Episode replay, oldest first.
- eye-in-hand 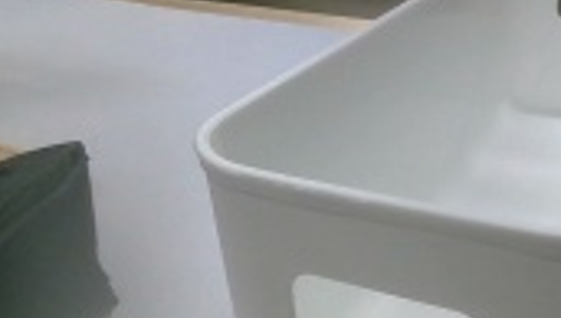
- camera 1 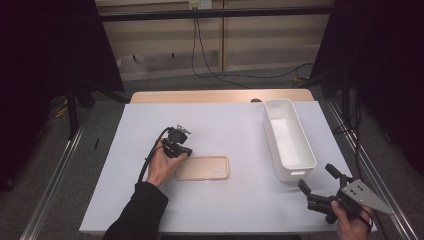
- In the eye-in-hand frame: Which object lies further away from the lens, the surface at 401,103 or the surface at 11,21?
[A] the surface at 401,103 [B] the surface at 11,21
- B
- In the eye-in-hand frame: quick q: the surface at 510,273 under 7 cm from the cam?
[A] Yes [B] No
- B
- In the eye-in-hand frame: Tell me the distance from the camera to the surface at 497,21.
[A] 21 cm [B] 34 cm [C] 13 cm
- B
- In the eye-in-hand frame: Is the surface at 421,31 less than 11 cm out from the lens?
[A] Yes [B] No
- B
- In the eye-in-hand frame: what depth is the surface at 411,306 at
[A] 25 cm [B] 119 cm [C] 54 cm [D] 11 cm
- A
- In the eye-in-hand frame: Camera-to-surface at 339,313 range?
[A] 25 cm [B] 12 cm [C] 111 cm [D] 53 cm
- A
